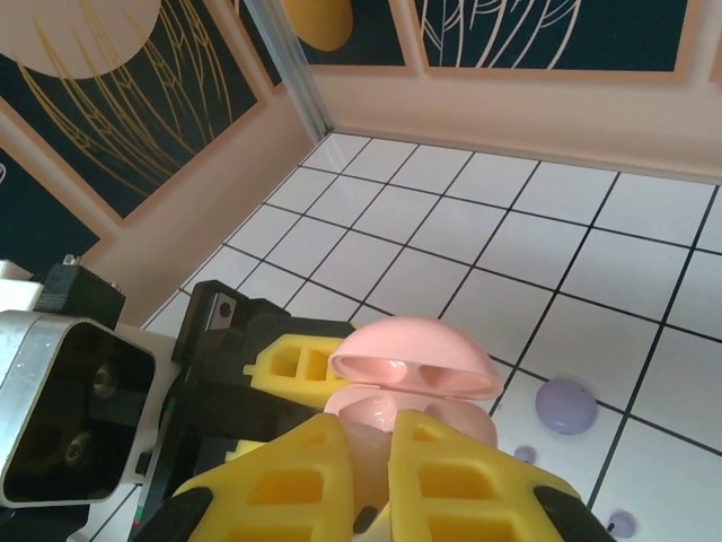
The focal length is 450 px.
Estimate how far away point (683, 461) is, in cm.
34.5
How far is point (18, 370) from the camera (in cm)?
11.1
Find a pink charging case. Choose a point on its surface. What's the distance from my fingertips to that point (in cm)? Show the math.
Where the fingertips would meet: pixel (370, 440), depth: about 9.3 cm
Pink charging case: pixel (407, 361), depth: about 11.1 cm
Forward = object depth - fingertip depth = 11.1 - 9.3 = 1.8 cm
Right of the fingertips: about 1.0 cm
Down from the fingertips: about -1.3 cm
Total distance = sqrt(forward^2 + right^2 + down^2) = sqrt(1.8^2 + 1.0^2 + (-1.3)^2) = 2.4 cm
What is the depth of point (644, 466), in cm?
35.1
